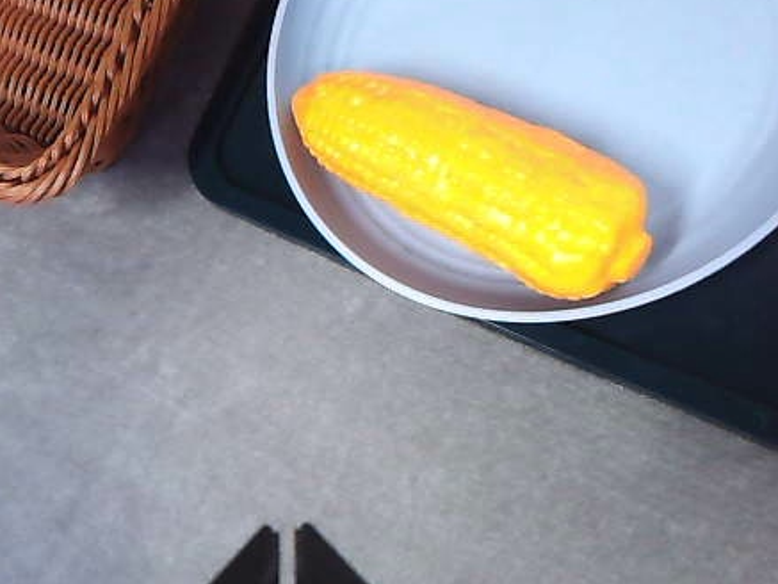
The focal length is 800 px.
To grasp the corn, the gripper must open about 4.6 centimetres.
From the camera's viewpoint, the farther of the plate and the corn is the plate.
The estimate for the length of the corn is 13.5 centimetres.
